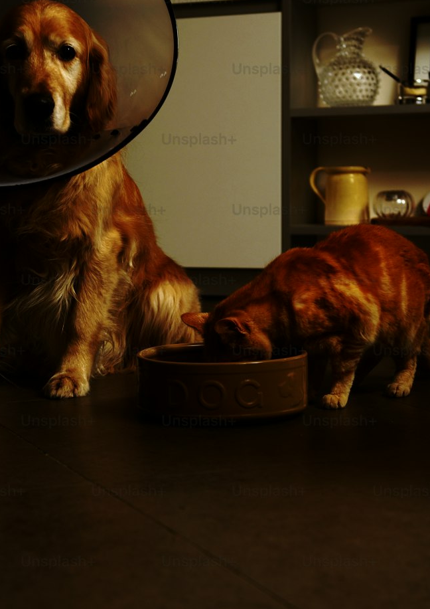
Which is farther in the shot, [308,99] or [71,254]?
[308,99]

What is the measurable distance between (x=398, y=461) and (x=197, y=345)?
559mm

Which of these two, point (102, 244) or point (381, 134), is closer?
point (102, 244)

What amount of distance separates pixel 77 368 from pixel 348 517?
960 mm

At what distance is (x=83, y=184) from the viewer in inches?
77.8

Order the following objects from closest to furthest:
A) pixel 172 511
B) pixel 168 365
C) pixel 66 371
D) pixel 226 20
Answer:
pixel 172 511, pixel 168 365, pixel 66 371, pixel 226 20

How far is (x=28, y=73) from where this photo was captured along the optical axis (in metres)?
1.84

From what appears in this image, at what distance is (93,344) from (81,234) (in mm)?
259

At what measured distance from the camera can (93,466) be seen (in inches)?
56.9

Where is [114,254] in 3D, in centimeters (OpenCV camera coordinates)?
(-23, -11, 206)

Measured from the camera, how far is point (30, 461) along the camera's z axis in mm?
1472

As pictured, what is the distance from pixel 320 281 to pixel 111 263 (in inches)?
21.1

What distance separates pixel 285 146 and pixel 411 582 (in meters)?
2.91

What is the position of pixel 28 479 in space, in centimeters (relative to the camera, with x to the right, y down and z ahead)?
(-28, 27, 138)

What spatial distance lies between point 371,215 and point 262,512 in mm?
3097

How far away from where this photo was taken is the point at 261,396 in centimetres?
168

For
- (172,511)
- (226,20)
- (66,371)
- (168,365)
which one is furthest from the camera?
(226,20)

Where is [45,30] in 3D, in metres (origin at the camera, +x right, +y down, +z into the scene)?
(-0.34, -0.55, 1.82)

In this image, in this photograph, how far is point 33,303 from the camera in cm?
203

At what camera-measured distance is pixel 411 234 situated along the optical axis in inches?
147

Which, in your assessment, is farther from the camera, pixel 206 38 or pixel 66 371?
pixel 206 38

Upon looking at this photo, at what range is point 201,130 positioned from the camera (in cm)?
379

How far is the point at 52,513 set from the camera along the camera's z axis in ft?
4.00
